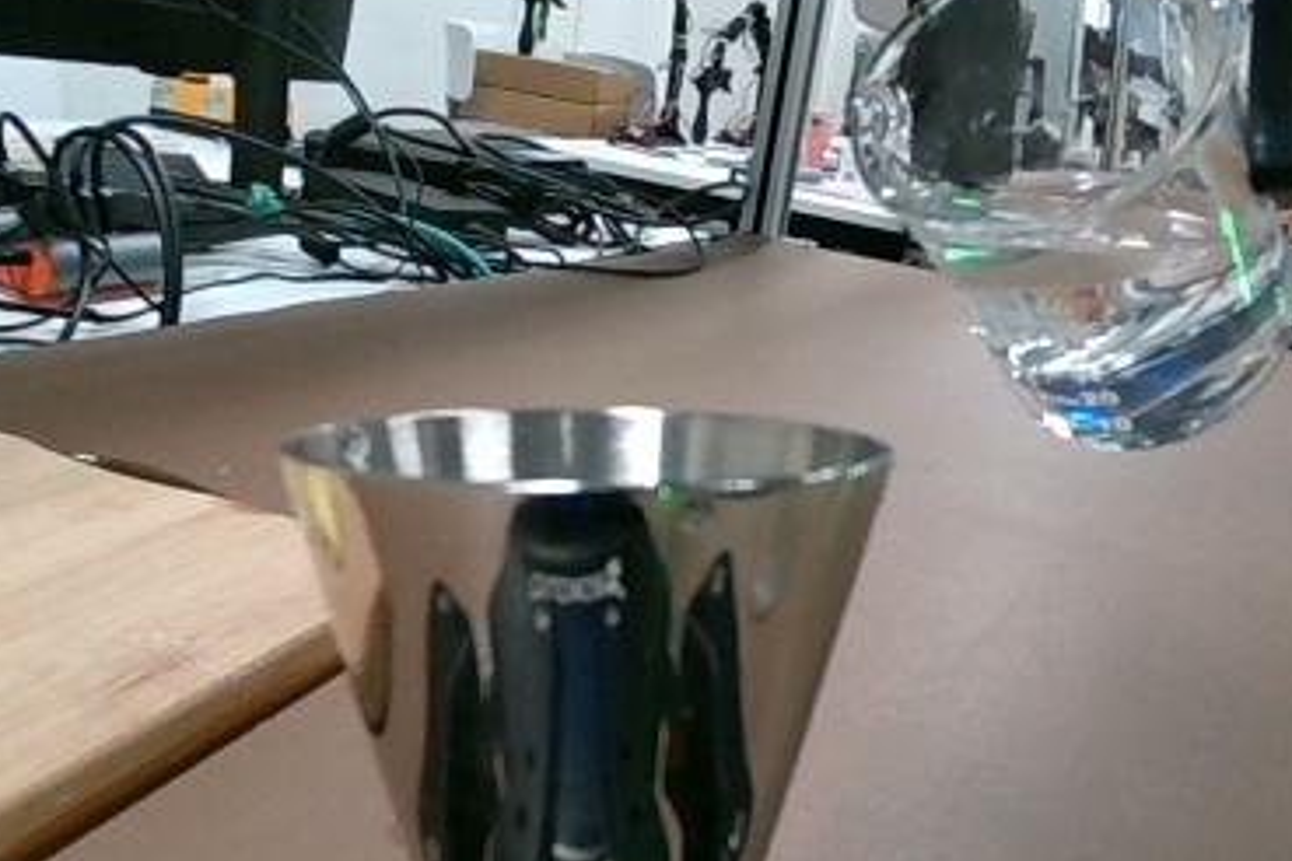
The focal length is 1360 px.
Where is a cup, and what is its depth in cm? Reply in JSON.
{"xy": [1087, 201], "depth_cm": 23.7}
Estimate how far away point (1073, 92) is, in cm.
23.5
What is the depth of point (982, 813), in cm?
35.1
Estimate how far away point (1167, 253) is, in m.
0.242
